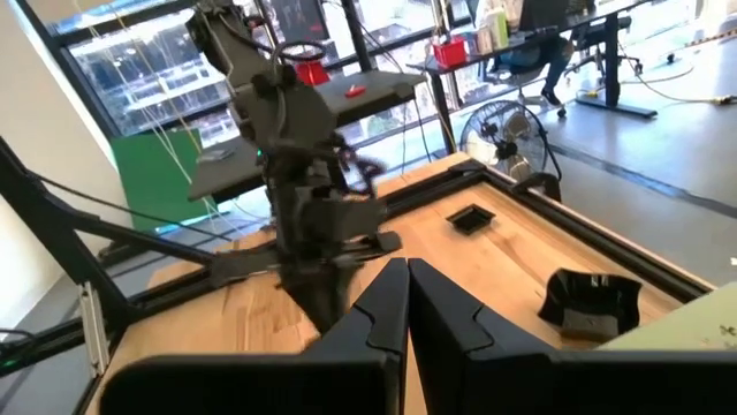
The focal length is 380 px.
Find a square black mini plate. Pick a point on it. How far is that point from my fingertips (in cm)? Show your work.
Where the fingertips would meet: at (411, 272), depth ≈ 10.9 cm
Square black mini plate: at (472, 218), depth ≈ 63.6 cm
Forward = object depth - fingertip depth = 63.6 - 10.9 = 52.7 cm
Right of the fingertips ≈ 15.5 cm
Down from the fingertips ≈ -0.1 cm
Distance = sqrt(forward^2 + right^2 + down^2) = sqrt(52.7^2 + 15.5^2 + (-0.1)^2) = 54.9 cm
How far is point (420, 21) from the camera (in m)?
3.436
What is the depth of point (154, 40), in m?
3.170
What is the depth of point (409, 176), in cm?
85.7
